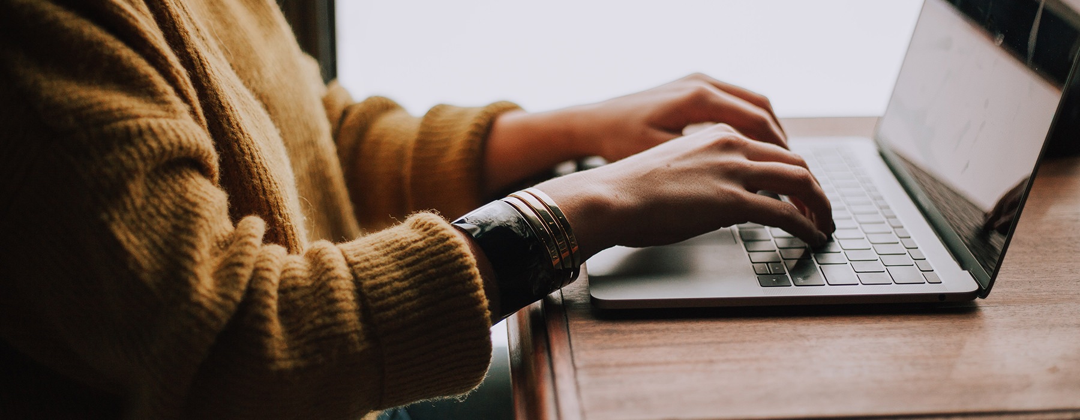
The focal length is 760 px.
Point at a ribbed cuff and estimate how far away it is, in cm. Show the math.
Pixel: (423, 308)
Opposite edges: (402, 224), (445, 394)
Apparent span = √((445 - 402)² + (394 - 224)²) = 175 px
Actual span ≈ 8.7 cm
Depth = focal length · actual span / apparent span = 760 · 8.7 / 175 = 37.8 cm
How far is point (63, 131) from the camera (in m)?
0.320
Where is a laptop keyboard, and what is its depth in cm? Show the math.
Pixel: (851, 241)
Opposite edges: (741, 239), (909, 234)
Apparent span = √((909 - 741)² + (239 - 234)²) = 168 px
Actual span ≈ 10.2 cm
Depth = focal length · actual span / apparent span = 760 · 10.2 / 168 = 46.1 cm
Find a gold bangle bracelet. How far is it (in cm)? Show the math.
Pixel: (549, 227)
Opposite edges: (522, 191), (573, 267)
Apparent span = √((573 - 522)² + (267 - 191)²) = 92 px
Actual span ≈ 5.0 cm
Depth = focal length · actual span / apparent span = 760 · 5.0 / 92 = 41.3 cm
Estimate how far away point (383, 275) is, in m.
0.376
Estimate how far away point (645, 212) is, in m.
0.437
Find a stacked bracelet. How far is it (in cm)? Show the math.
Pixel: (525, 246)
Opposite edges: (499, 200), (551, 291)
Apparent span = √((551 - 499)² + (291 - 200)²) = 105 px
Actual span ≈ 5.6 cm
Depth = focal length · actual span / apparent span = 760 · 5.6 / 105 = 40.5 cm
